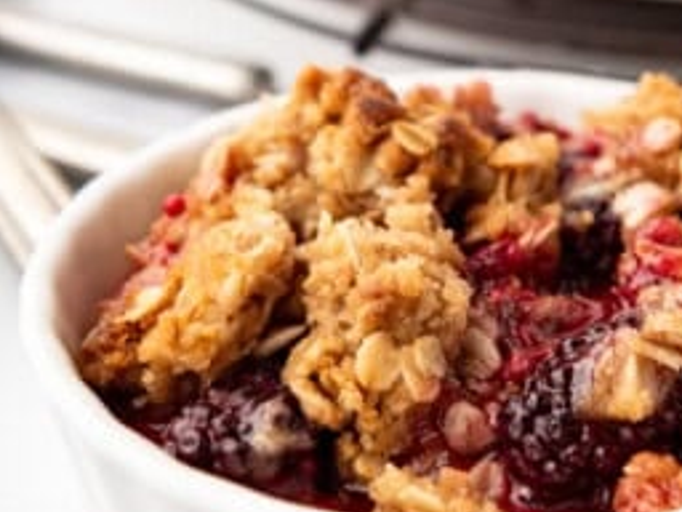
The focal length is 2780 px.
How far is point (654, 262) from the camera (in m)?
0.397
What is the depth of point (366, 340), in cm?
37.1
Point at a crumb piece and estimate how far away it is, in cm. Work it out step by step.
Position in the image: (379, 324)
Edges: (347, 468), (414, 180)
Size in the image = √((414 - 347)² + (468 - 180)²) = 296 px
True size ≈ 4.0 cm
Depth = focal length × true size / size in the image = 2780 × 4.0 / 296 = 37.6 cm
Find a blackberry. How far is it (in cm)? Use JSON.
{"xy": [590, 444], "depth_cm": 36.6}
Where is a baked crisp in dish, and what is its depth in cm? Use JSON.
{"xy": [496, 308], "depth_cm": 39.1}
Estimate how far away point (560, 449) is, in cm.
36.5
